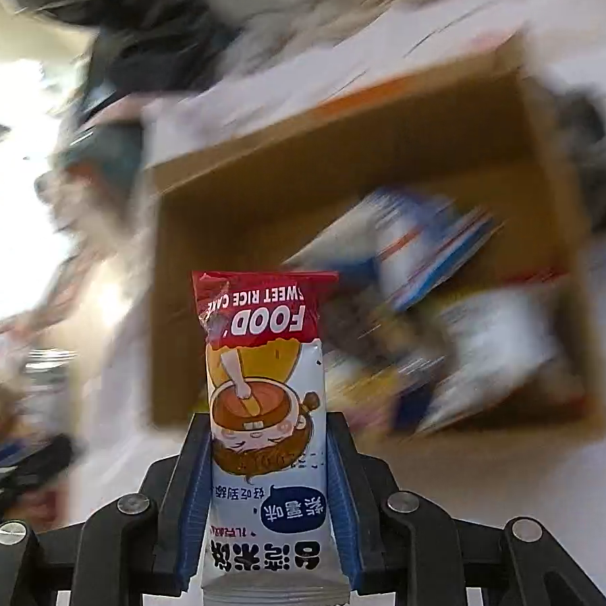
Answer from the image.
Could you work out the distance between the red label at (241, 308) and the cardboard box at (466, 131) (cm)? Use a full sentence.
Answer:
The red label at (241, 308) and the cardboard box at (466, 131) are 20.0 cm apart.
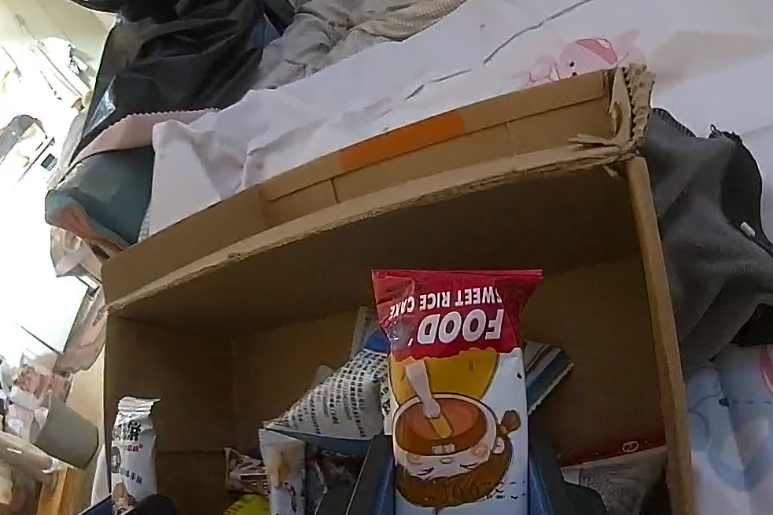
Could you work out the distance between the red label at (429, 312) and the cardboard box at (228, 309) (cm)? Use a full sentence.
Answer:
The red label at (429, 312) and the cardboard box at (228, 309) are 18.4 cm apart.
